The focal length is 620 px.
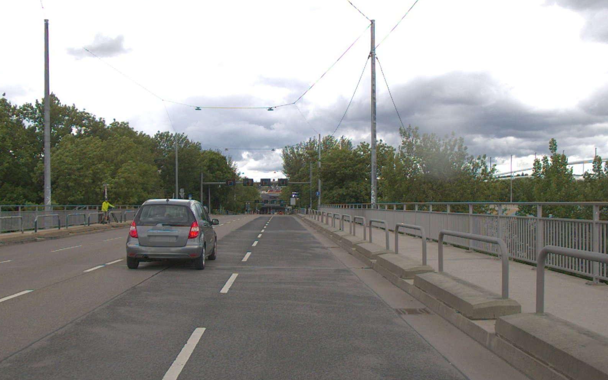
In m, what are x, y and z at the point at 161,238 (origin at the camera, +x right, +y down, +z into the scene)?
(-3.04, 0.98, 13.14)

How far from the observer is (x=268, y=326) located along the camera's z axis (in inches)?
301

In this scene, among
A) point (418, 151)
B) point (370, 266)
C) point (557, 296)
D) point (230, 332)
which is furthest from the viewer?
point (418, 151)

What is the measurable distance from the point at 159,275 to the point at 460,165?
26.2 metres

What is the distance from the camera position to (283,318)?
8.16 m

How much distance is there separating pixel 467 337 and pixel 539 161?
36.9m

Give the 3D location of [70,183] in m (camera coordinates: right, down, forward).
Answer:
(-22.90, -0.60, 60.39)

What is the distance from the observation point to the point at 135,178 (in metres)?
63.2

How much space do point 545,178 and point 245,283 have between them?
3184 centimetres

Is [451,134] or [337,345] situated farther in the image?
[451,134]

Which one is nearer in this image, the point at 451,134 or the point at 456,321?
the point at 456,321

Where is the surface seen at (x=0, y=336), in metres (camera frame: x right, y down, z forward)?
(-3.37, 1.55, 6.80)

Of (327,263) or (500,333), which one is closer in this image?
(500,333)

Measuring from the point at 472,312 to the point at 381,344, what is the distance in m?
1.44

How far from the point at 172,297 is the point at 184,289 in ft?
3.46

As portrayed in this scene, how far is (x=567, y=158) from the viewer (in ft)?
133

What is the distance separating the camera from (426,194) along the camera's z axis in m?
39.4

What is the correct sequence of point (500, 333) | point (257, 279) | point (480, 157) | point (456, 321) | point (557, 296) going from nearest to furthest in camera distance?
point (500, 333) → point (456, 321) → point (557, 296) → point (257, 279) → point (480, 157)

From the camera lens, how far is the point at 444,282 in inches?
366

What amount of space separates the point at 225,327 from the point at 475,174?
3377cm

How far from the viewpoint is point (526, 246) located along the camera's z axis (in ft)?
44.0

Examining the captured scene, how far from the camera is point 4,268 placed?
14.6 meters

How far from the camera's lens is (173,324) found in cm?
763
